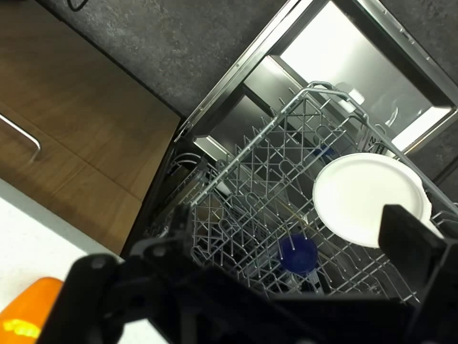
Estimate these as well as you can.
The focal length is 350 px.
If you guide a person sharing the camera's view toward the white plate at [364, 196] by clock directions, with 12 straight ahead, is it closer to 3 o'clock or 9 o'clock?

3 o'clock

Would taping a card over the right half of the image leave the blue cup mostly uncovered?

no

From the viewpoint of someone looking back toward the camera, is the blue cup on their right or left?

left

